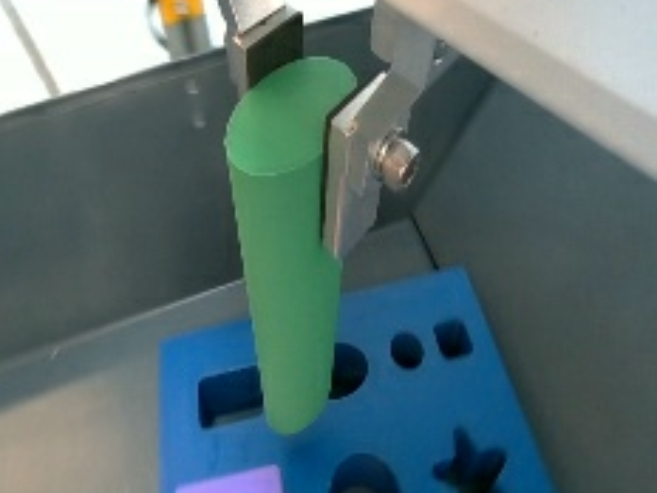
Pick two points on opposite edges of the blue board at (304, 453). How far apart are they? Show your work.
Actual size ≈ 23.0 cm
Endpoints: (162, 453), (536, 453)
Size in the image = 536 - 162 = 374 px
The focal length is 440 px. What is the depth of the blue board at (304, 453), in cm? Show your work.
Distance from the camera = focal length * actual size / size in the image = 440 * 23.0 / 374 = 27.1 cm
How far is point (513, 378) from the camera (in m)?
0.321
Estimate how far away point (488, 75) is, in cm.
36.5
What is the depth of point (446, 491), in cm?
25.9
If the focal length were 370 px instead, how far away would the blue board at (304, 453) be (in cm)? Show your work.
Distance from the camera = focal length * actual size / size in the image = 370 * 23.0 / 374 = 22.8 cm
